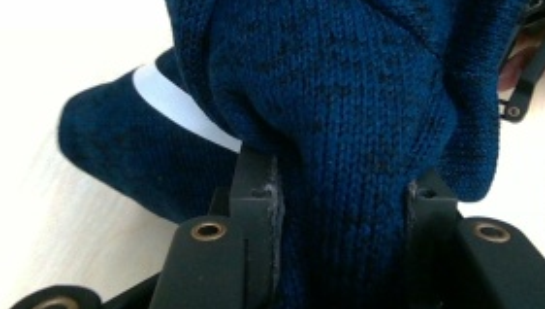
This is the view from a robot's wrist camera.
### does the camera sit more than 20 cm from the blue knit @ <342, 49>
Yes or no?
No.

### does the camera sit more than 4 cm from the surface at <398, 265>
Yes or no?
Yes.

### does the camera sit more than 5 cm from the surface at <245, 14>
Yes or no?
Yes.

